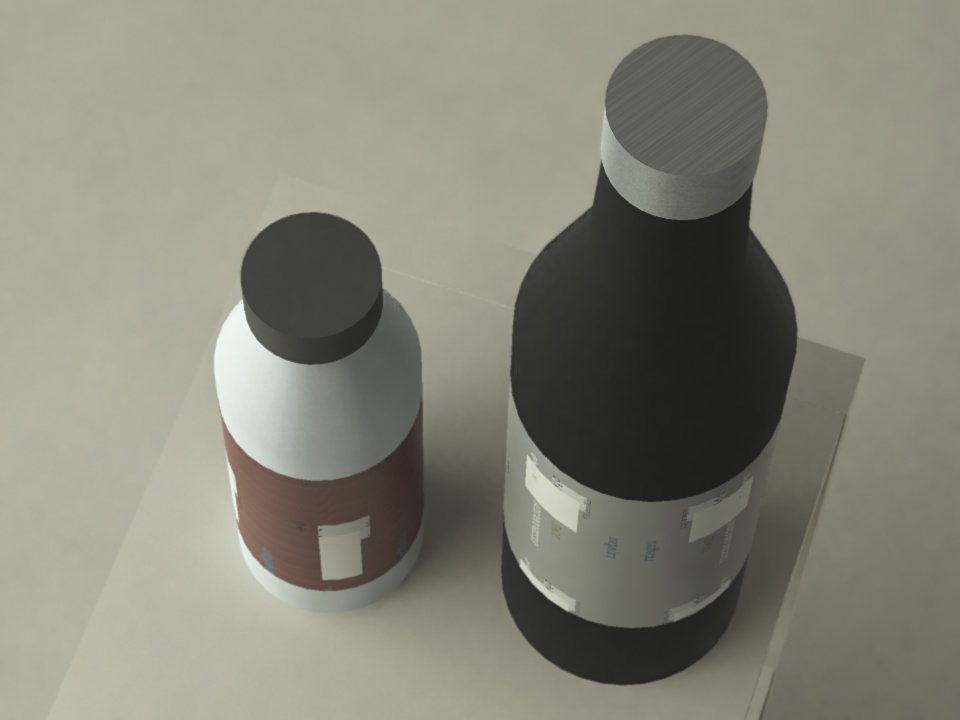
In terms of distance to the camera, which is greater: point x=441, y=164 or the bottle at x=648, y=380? point x=441, y=164
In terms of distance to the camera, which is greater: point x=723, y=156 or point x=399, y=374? point x=399, y=374
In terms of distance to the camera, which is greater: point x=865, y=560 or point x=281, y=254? point x=865, y=560
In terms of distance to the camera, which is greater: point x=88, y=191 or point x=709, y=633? point x=88, y=191
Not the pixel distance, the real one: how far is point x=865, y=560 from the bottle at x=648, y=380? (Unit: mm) 596 millimeters
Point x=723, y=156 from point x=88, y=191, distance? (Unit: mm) 735 millimeters
